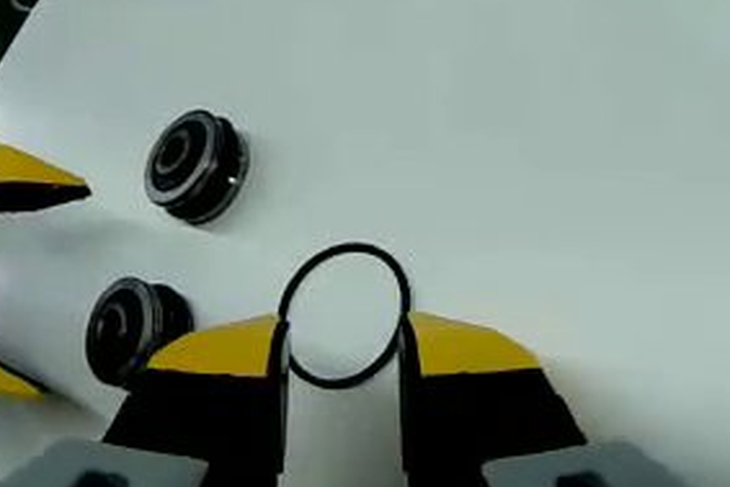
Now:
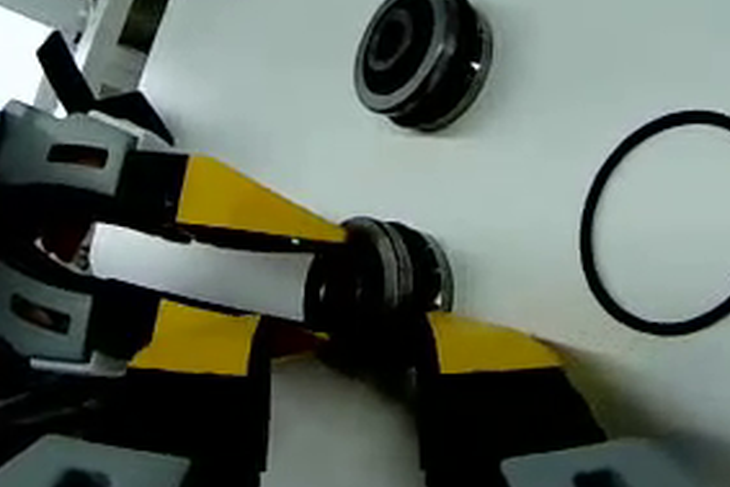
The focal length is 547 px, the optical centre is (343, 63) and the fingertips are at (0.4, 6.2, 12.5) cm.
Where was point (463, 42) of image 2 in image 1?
[223, 163]
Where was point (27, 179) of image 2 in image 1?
out of view
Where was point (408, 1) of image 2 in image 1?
[190, 125]
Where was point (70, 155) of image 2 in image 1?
out of view
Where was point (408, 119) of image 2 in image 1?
[177, 212]
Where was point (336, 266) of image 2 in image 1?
[112, 308]
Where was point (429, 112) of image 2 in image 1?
[192, 210]
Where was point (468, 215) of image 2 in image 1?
[206, 287]
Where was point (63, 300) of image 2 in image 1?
out of view
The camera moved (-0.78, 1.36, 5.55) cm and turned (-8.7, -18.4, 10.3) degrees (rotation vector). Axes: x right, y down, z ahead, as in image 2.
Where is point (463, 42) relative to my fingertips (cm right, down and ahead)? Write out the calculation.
Match in image 1: (223, 163)
Lens distortion: too large to triangulate
Depth by eye: about 14.3 cm
Right of the camera = (x - centre x) * depth / focal length = (463 - 343) * 14.3 / 547 = 3.1 cm
Down from the camera = (y - centre y) * depth / focal length = (42 - 63) * 14.3 / 547 = -0.5 cm
Offset = (right, down, depth) - fingertips = (3.1, -0.5, 14.3) - (0.4, 6.2, 12.5) = (2.7, -6.7, 1.8) cm
Would closing now pinch that exact spot? no
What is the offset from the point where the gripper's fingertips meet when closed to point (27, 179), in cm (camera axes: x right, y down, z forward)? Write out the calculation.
Match in image 1: out of view, so can't triangulate
Depth by eye: about 15.5 cm
Right of the camera: about -10.3 cm
Down from the camera: about 3.8 cm
Offset = (right, down, depth) - fingertips = (-10.3, 3.8, 15.5) - (0.4, 6.2, 12.5) = (-10.7, -2.4, 3.0) cm
Would closing now pinch that exact spot? no
